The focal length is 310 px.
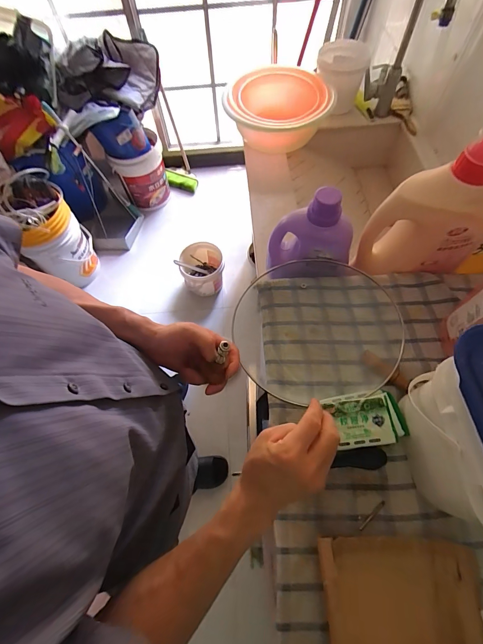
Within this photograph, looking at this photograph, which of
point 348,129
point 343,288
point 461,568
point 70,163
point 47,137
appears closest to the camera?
point 461,568

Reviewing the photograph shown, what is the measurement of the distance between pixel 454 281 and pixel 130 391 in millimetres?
629

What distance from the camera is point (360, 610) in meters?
0.380

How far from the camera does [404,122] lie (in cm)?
104.7

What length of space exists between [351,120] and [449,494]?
1.158 metres

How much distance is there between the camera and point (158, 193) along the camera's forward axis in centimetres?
185.9

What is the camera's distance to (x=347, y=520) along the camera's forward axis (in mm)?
439

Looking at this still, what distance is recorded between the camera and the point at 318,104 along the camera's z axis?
0.906m

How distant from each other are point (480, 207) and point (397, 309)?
200mm

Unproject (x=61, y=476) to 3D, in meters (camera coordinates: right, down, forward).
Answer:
(-0.131, 0.112, 0.227)

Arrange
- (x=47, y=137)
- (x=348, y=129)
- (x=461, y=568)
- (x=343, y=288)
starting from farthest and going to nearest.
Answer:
(x=47, y=137), (x=348, y=129), (x=343, y=288), (x=461, y=568)

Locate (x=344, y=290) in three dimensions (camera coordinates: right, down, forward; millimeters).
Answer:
(198, -60, 599)

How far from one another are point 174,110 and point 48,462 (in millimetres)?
2099

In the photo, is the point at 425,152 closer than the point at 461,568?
No

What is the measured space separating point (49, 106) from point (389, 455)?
170.1 centimetres

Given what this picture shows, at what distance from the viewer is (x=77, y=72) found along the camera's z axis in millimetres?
1384

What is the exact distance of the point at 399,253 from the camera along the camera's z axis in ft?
1.960

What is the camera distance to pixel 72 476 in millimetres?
235

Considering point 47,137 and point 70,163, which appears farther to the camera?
point 70,163

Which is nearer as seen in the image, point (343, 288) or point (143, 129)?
point (343, 288)

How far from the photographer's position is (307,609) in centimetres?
39.5

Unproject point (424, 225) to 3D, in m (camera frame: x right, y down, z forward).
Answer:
(0.309, -0.163, 0.523)

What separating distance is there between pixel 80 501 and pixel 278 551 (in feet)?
0.992
